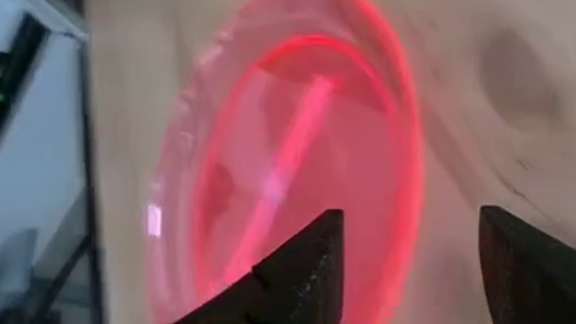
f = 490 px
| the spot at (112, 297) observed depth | 292 mm |
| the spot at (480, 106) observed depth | 125 mm |
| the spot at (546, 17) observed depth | 114 mm |
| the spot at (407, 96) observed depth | 145 mm |
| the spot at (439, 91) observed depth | 138 mm |
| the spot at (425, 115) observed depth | 139 mm |
